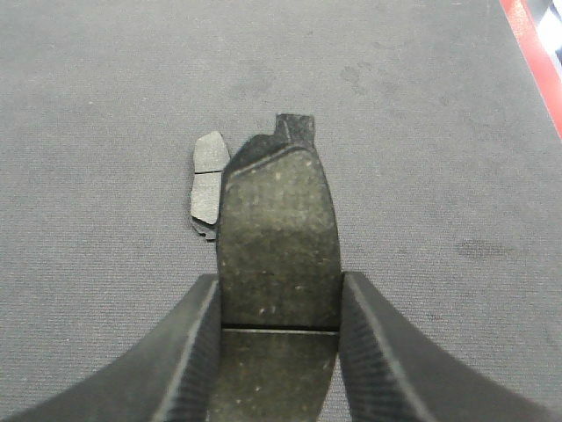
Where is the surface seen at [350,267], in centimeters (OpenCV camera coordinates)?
(5.7, 5.7, 34.7)

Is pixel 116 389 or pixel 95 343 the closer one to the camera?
pixel 116 389

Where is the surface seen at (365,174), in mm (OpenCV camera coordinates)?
(79, -21, 396)

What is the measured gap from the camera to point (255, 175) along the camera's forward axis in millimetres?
123

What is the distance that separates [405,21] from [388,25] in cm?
2.1

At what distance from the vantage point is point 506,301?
33.2cm

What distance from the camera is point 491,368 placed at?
30.7cm

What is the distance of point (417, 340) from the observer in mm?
87

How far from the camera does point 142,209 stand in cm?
38.0

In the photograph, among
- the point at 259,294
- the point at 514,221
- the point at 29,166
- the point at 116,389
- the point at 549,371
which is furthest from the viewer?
the point at 29,166

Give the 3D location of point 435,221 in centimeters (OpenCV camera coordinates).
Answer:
(13.2, 2.1, 36.9)

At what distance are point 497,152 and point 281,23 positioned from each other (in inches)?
11.27

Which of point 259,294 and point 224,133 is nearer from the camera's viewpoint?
point 259,294

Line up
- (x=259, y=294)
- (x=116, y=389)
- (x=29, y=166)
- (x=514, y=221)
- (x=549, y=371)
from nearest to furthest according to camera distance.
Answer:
(x=116, y=389) < (x=259, y=294) < (x=549, y=371) < (x=514, y=221) < (x=29, y=166)

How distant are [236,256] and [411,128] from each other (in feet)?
1.14

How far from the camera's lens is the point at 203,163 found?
15.36 inches

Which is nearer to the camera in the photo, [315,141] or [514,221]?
[514,221]

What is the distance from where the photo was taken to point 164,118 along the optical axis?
439 mm

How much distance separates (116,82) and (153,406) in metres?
0.46

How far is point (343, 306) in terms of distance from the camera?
0.12 metres

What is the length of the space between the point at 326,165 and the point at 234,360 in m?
0.30

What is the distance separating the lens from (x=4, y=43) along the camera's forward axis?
0.51 meters

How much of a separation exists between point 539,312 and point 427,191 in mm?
126
